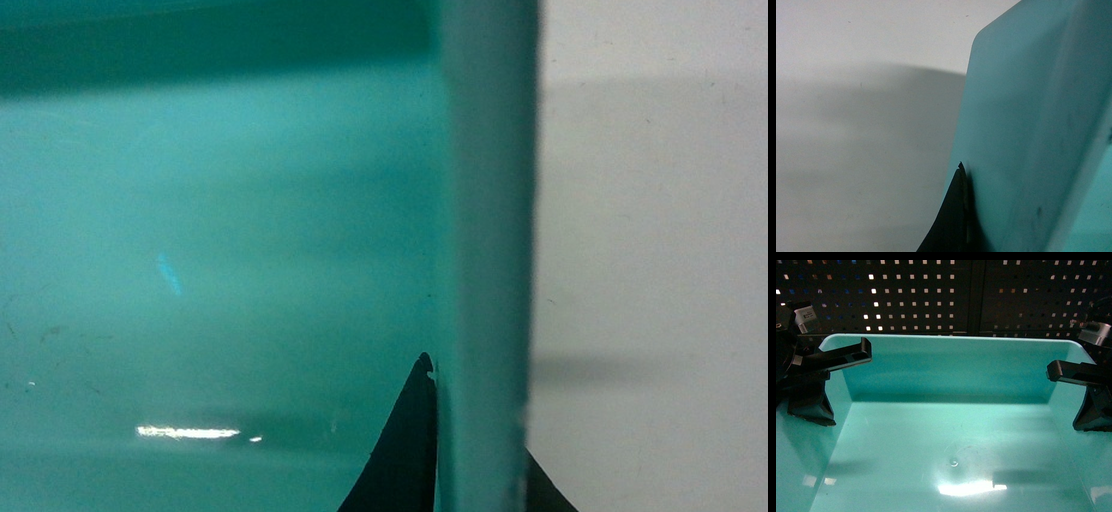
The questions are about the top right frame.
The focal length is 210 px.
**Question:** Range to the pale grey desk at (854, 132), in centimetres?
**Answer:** about 23.5 cm

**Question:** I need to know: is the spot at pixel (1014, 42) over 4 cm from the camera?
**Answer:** yes

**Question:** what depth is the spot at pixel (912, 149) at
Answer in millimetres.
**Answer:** about 246 mm

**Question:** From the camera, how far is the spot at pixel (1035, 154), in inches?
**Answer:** about 2.2 in

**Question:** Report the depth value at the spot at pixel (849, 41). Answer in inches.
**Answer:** about 8.6 in

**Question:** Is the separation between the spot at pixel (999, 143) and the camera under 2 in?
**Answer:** no

